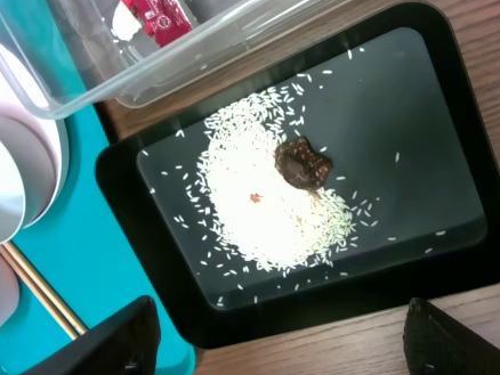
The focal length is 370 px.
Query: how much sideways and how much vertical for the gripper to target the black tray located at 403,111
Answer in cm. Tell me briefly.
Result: Shift 8.5 cm to the right and 0.9 cm up.
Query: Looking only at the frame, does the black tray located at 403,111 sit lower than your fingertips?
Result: No.
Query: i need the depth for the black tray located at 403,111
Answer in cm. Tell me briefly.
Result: Roughly 25.9 cm.
